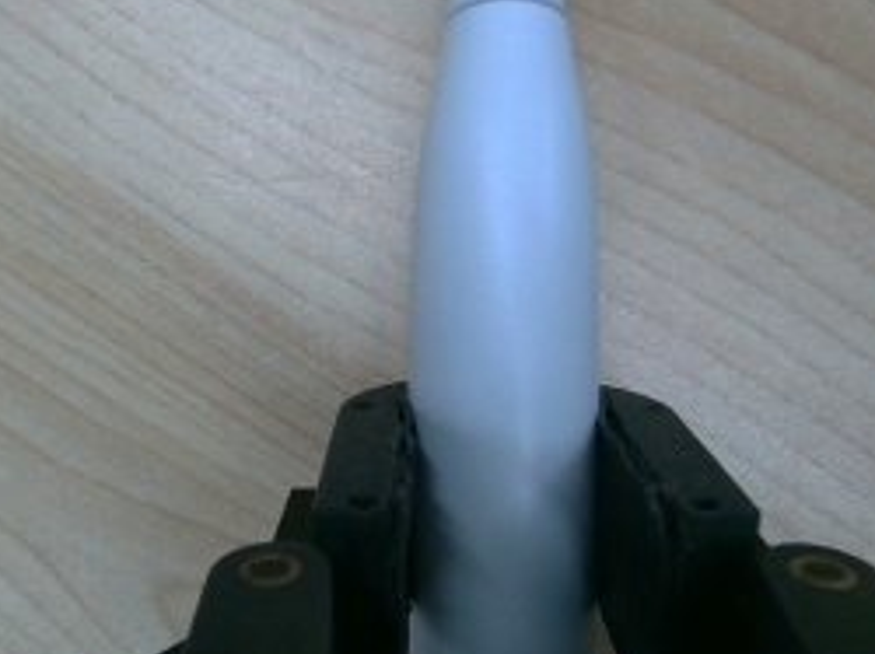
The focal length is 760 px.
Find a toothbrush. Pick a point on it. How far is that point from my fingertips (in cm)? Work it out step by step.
Where the fingertips would meet: pixel (493, 442), depth ≈ 11.2 cm
Toothbrush: pixel (502, 379), depth ≈ 8.4 cm
Forward = object depth − fingertip depth = 8.4 − 11.2 = -2.8 cm
Right of the fingertips ≈ -0.1 cm
Down from the fingertips ≈ -0.9 cm
Total distance = √(forward² + right² + down²) = √((-2.8)² + (-0.1)² + (-0.9)²) = 2.9 cm
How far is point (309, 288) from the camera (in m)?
0.114
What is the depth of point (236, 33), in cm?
11.4
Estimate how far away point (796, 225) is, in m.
0.111
